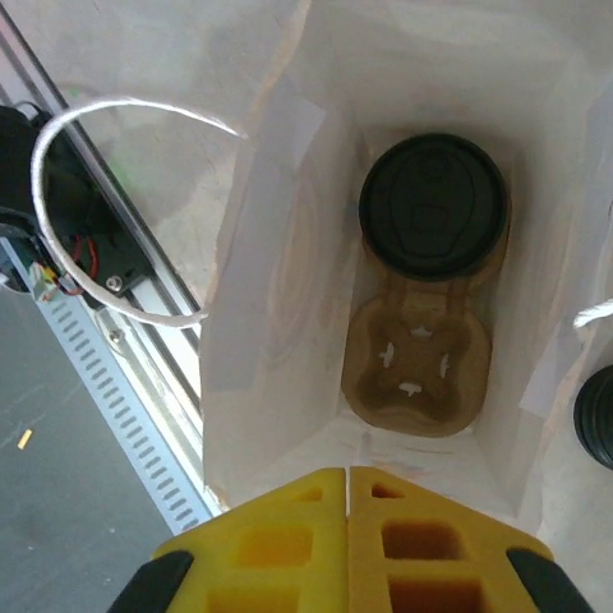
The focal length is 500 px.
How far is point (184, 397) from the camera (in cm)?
46.2
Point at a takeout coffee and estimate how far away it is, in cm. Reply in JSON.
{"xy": [433, 206], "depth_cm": 29.3}
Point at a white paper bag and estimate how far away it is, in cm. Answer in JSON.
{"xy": [275, 321], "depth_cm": 24.2}
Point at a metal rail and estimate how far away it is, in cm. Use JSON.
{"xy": [104, 332], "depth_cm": 47.6}
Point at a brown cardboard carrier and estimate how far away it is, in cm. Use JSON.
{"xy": [420, 364], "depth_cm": 42.7}
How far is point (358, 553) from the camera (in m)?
0.062
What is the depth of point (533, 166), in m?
0.302
